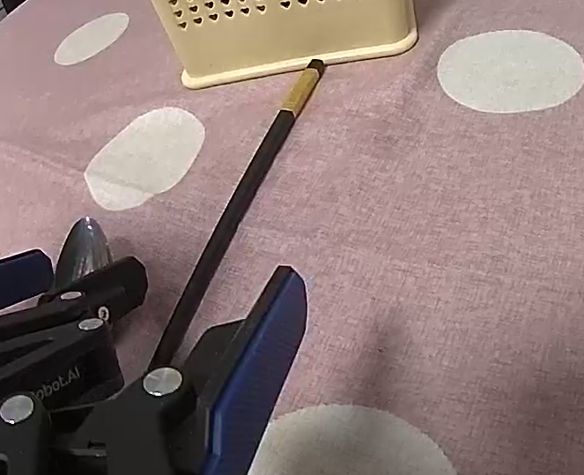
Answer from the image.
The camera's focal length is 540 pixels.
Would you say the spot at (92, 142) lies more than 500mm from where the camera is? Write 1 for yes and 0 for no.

0

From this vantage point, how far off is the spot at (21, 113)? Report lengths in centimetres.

34.6cm.

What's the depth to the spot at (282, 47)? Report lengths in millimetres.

269mm.

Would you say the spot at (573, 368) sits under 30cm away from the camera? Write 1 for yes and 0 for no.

1

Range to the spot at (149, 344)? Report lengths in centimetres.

19.5cm.

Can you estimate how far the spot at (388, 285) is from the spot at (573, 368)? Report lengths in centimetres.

6.7cm.

